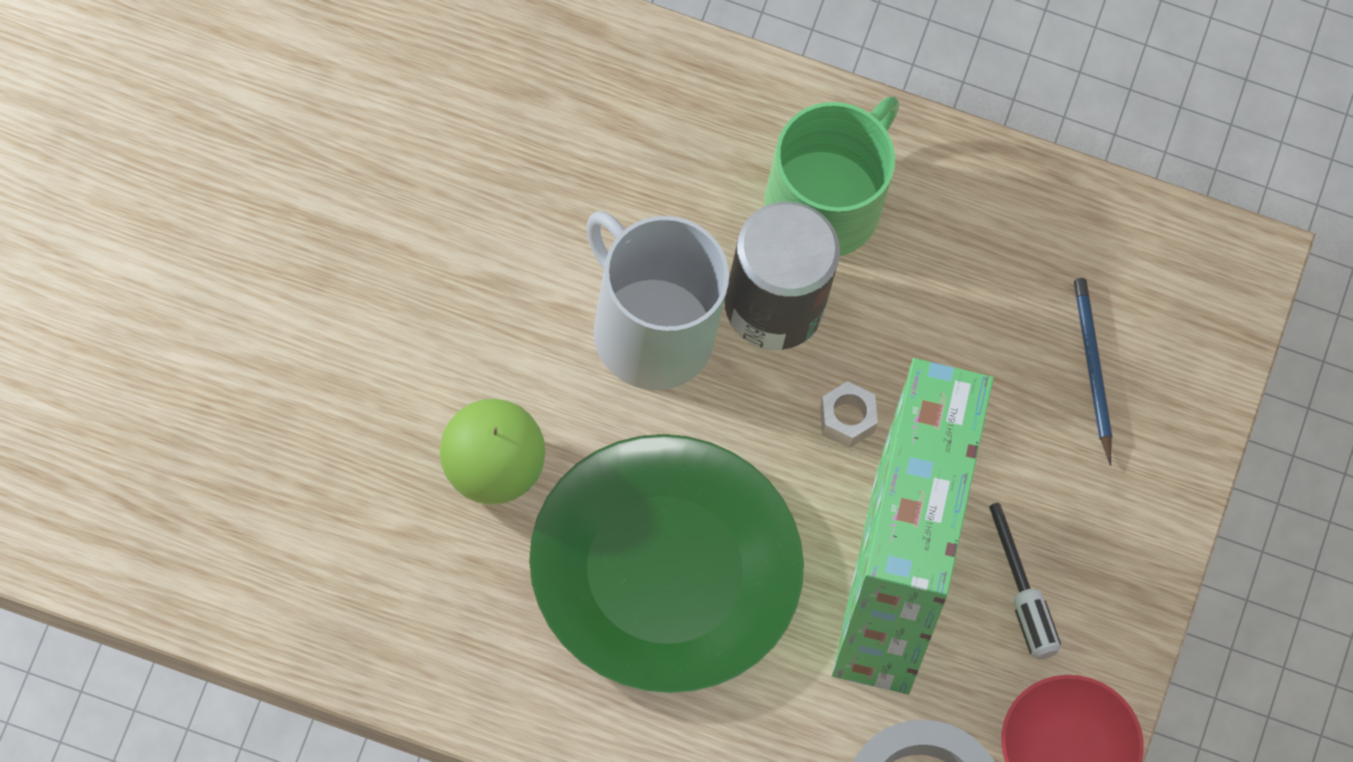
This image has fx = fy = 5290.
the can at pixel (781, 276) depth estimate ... 3.79 meters
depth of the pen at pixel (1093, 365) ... 3.89 meters
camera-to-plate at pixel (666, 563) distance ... 3.81 meters
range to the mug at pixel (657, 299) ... 3.89 meters
